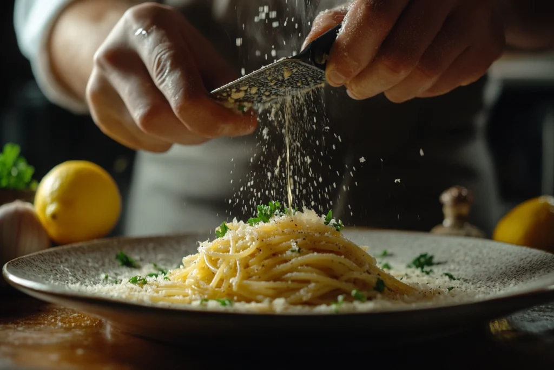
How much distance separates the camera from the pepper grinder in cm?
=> Around 75.5 cm.
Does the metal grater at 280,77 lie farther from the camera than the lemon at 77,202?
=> No.
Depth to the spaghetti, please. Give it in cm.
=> Around 56.9 cm.
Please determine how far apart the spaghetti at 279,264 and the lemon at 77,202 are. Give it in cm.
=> Around 23.3 cm.
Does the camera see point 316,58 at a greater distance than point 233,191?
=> No.
